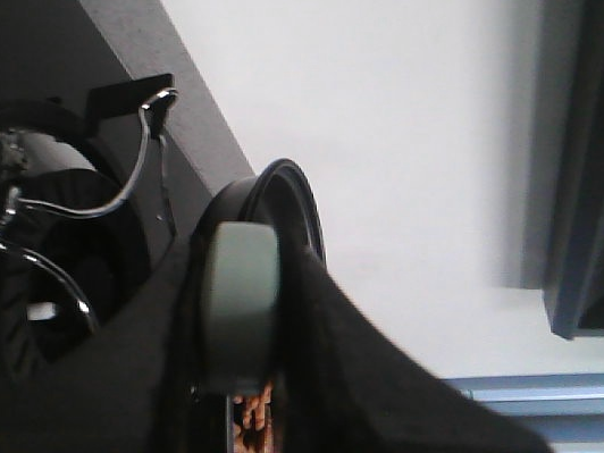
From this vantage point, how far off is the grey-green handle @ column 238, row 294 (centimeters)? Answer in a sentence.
Relative to the camera, the grey-green handle @ column 238, row 294 sits at a depth of 10.3 cm.
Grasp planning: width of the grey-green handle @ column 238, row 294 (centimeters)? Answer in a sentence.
The grey-green handle @ column 238, row 294 is roughly 1.4 cm across.
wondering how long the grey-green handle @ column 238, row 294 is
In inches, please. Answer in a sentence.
Measured along its longest side, the grey-green handle @ column 238, row 294 is about 1.3 in.
